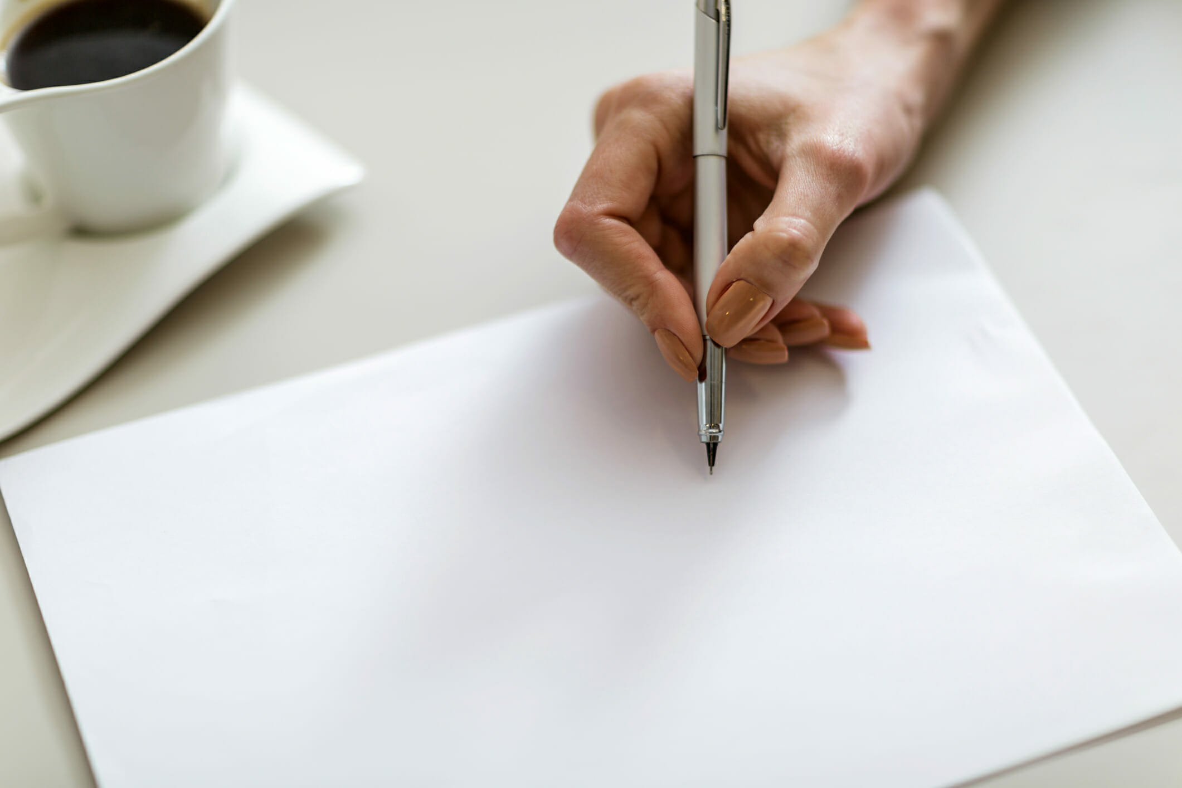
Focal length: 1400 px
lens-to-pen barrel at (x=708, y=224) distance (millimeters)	384
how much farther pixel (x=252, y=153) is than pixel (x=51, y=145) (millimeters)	63
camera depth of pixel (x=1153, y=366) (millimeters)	398
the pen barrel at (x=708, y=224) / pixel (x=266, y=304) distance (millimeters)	137
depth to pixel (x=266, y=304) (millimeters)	422
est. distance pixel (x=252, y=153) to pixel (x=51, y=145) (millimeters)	75
